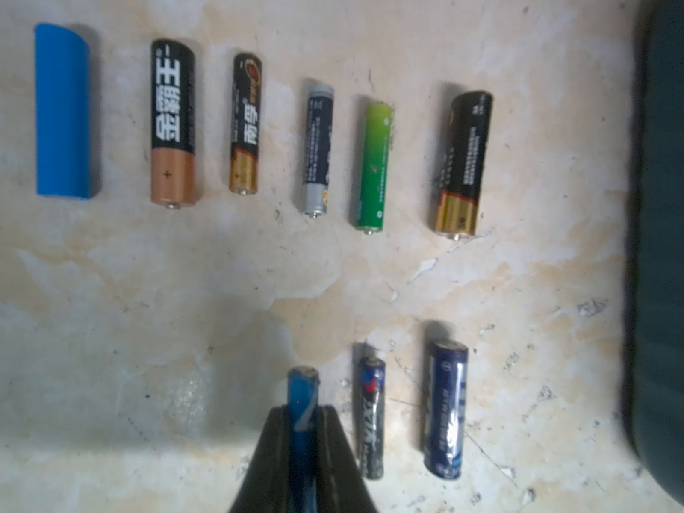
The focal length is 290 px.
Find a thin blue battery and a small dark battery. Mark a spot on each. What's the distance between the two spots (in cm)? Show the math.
Thin blue battery: pixel (62, 48), depth ≈ 8.8 cm
Small dark battery: pixel (372, 366), depth ≈ 10.9 cm
Offset across the image ≈ 14.1 cm
Depth offset = 10.9 - 8.8 = 2.1 cm
Straight-line distance = sqrt(offset across the image^2 + depth offset^2) = sqrt(14.1^2 + 2.1^2) = 14.3 cm
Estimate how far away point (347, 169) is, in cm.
11.1
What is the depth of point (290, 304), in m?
0.11
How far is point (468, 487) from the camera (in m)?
0.12
